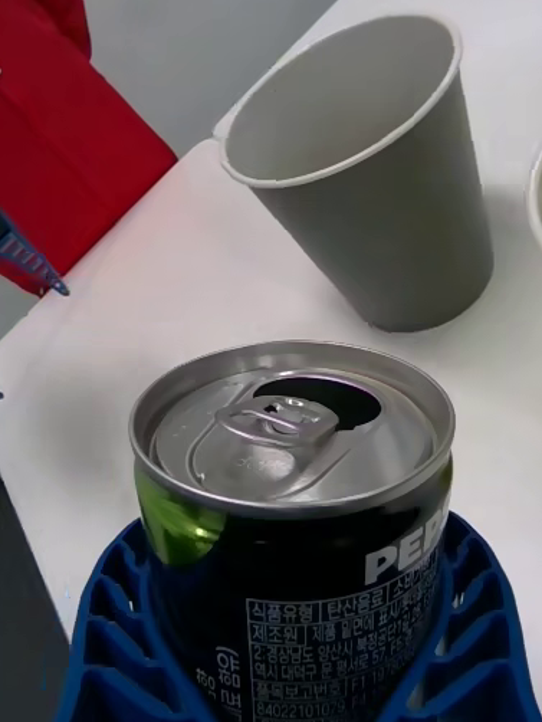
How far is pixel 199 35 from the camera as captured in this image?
5.715 feet

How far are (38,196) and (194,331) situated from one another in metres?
0.401

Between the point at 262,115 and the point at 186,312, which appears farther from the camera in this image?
the point at 186,312

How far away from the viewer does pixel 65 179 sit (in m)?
0.910

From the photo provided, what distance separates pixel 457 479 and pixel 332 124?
0.349m

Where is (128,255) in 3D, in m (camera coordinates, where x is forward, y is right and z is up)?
(0.905, -0.227, 0.170)

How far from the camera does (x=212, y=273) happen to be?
0.770 metres

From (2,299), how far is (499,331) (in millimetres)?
1612

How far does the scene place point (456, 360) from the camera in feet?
1.677

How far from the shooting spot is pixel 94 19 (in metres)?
1.572

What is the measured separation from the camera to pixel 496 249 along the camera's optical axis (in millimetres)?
557

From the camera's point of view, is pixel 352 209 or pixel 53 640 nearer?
pixel 352 209

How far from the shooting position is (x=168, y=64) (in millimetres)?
1736

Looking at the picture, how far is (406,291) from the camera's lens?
0.498 metres

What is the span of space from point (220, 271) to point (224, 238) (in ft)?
0.219

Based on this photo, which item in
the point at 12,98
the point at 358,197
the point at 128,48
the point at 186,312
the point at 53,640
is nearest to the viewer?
the point at 358,197

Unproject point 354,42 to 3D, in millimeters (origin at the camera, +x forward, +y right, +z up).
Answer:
(488, 75, 287)

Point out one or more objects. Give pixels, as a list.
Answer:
- can (294, 496)
